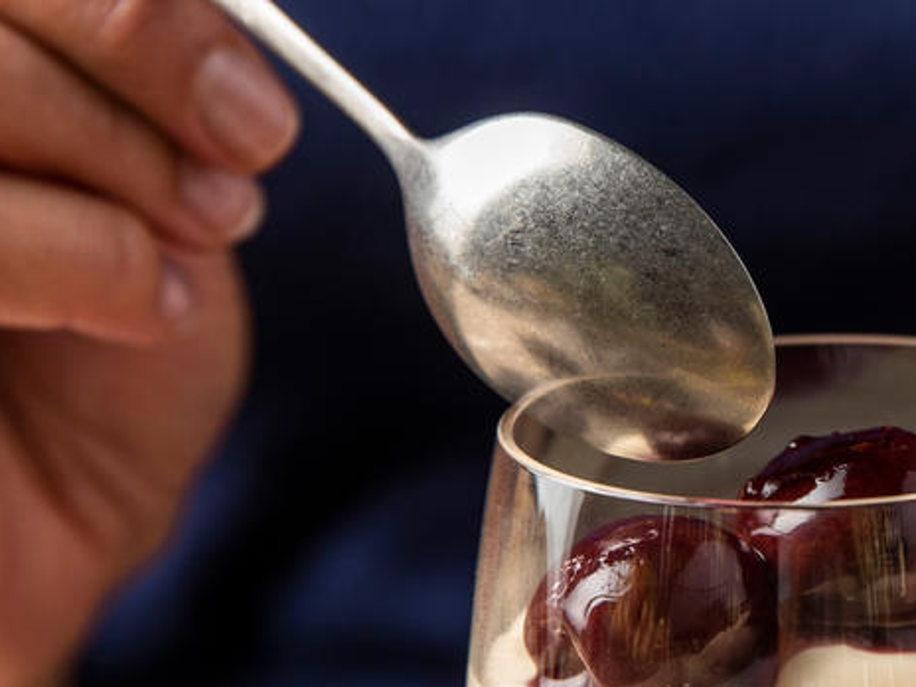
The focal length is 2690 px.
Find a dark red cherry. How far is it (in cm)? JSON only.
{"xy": [652, 616], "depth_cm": 28.6}
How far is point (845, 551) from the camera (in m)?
0.28
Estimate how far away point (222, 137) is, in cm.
38.2
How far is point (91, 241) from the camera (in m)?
0.38
